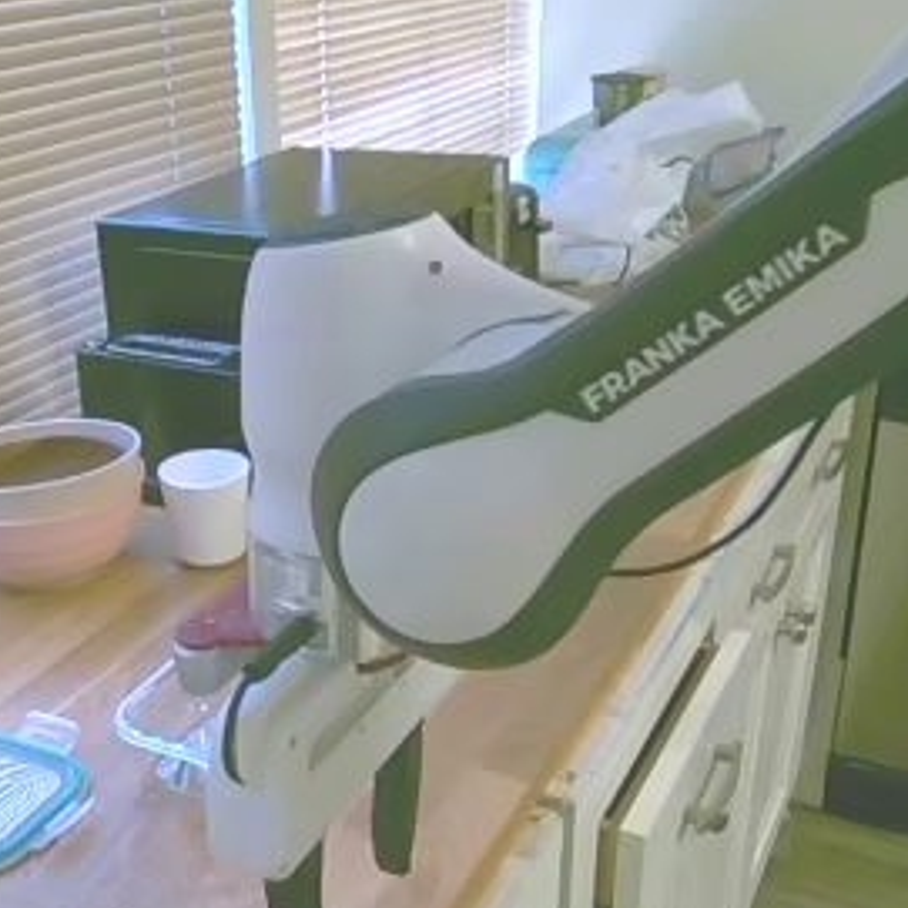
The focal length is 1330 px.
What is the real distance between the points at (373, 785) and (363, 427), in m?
0.30
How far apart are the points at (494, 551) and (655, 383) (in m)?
0.07
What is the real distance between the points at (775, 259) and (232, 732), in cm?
26.9
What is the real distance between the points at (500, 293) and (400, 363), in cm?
4.6
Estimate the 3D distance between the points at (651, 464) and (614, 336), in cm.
3.9
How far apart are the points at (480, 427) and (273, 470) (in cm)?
15.1
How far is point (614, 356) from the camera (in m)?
0.38
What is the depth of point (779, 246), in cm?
35.8
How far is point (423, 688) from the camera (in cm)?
65.0
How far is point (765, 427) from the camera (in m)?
0.38
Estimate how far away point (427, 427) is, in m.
0.41
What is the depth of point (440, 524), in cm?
41.1
